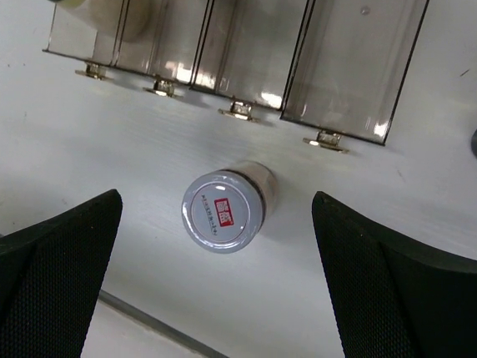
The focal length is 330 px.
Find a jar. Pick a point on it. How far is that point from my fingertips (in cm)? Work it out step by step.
Where the fingertips would meet: at (215, 197), depth ≈ 14.9 cm
Jar: at (227, 204), depth ≈ 23.7 cm
Forward = object depth − fingertip depth = 23.7 − 14.9 = 8.8 cm
Right of the fingertips ≈ 0.5 cm
Down from the fingertips ≈ 1.6 cm
Distance = √(forward² + right² + down²) = √(8.8² + 0.5² + 1.6²) = 9.0 cm
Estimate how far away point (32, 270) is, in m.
0.083
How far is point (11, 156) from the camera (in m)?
0.421
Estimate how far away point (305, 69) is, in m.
0.305
